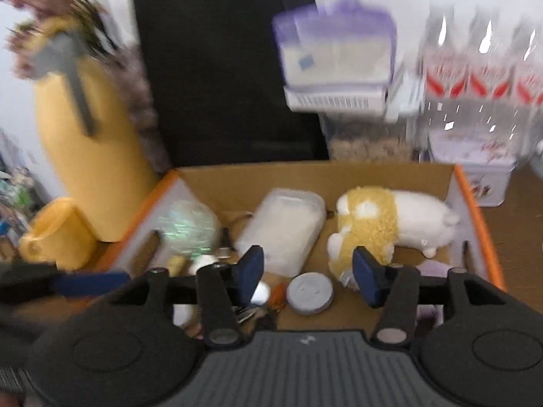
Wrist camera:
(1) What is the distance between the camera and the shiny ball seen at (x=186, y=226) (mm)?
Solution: 269
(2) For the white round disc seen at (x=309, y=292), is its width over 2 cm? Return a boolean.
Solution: true
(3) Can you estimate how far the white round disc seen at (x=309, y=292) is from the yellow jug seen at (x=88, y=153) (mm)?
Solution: 294
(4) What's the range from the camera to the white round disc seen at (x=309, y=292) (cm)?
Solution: 23.5
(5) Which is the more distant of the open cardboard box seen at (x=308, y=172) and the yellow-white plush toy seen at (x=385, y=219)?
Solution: open cardboard box
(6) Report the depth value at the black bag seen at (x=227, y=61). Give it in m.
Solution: 0.306
